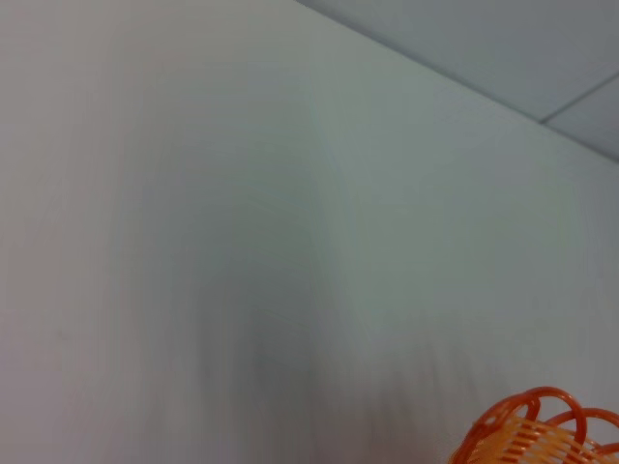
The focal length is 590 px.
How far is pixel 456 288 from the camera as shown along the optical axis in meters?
0.333

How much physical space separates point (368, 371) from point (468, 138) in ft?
0.722

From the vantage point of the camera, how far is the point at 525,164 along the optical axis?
459 mm

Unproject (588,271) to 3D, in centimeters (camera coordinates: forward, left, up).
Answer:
(44.5, -21.3, -2.7)

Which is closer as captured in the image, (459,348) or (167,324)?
(167,324)

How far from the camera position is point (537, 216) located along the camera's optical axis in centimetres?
43.3

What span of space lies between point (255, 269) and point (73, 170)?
3.22 inches

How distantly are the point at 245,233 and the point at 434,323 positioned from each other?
117mm

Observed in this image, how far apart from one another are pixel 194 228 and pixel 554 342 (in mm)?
249

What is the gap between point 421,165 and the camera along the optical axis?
0.368 metres

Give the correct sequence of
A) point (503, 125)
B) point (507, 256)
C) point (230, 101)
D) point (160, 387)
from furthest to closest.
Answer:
1. point (503, 125)
2. point (507, 256)
3. point (230, 101)
4. point (160, 387)

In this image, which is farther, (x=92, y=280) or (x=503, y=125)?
(x=503, y=125)

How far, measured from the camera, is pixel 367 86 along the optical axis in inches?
14.57

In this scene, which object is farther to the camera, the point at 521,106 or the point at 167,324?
the point at 521,106

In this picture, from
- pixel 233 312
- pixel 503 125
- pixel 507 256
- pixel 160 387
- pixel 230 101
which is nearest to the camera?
pixel 160 387

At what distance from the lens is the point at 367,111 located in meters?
0.358

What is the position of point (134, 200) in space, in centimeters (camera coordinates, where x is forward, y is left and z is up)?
(23.1, 6.6, 1.3)

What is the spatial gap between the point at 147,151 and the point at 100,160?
0.072ft

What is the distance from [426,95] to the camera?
1.347 feet

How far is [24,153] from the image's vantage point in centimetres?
21.2

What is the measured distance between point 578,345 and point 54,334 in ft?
1.077

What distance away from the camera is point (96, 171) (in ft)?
0.742

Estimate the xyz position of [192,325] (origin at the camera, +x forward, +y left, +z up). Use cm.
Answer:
(22.2, 4.1, -3.4)
